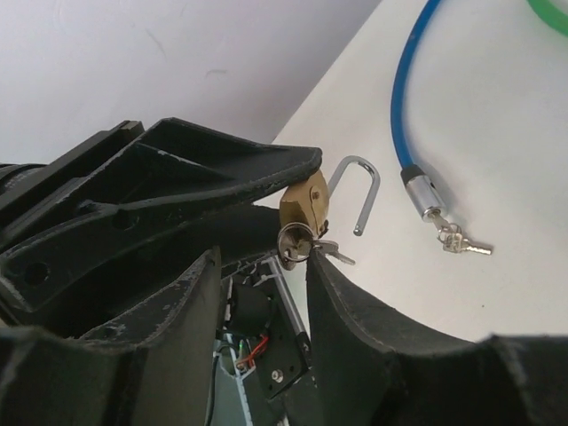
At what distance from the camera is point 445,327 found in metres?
0.327

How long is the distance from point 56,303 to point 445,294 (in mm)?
301

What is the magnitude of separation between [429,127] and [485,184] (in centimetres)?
9.2

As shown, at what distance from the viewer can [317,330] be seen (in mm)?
111

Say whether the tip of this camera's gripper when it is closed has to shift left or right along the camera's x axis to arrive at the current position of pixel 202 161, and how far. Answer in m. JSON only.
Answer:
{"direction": "left", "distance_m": 0.029}

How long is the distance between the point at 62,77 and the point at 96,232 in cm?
50.6

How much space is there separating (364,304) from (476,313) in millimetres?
265

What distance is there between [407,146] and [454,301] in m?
0.171

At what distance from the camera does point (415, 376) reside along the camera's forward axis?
0.157ft

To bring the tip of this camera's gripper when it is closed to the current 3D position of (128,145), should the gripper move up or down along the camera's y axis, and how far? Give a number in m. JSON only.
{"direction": "up", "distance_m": 0.046}

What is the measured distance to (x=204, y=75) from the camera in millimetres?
586

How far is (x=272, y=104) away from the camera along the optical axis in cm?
65.1

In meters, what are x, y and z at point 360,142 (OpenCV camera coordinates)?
(0.093, -0.086, 0.471)

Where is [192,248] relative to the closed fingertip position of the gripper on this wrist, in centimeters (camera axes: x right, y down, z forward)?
(-3.3, -0.1, 2.0)

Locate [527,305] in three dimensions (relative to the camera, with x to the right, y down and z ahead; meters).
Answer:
(0.180, 0.069, 0.289)

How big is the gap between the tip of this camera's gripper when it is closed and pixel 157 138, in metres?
0.074

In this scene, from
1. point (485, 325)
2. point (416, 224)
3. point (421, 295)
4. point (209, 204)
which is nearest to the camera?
point (209, 204)

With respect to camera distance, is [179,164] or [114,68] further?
[114,68]

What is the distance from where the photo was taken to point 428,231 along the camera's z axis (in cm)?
36.7

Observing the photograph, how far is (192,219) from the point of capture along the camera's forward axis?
0.477 ft

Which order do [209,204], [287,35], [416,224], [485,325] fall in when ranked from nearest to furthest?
[209,204] → [485,325] → [416,224] → [287,35]

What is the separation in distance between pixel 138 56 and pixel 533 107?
48.8 centimetres

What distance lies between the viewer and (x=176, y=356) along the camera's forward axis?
6.9cm

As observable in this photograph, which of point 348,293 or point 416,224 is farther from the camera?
point 416,224

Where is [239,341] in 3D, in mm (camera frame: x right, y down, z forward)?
(-61, 173, 514)

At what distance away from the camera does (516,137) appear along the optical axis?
0.334 metres

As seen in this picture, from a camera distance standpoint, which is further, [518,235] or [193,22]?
[193,22]
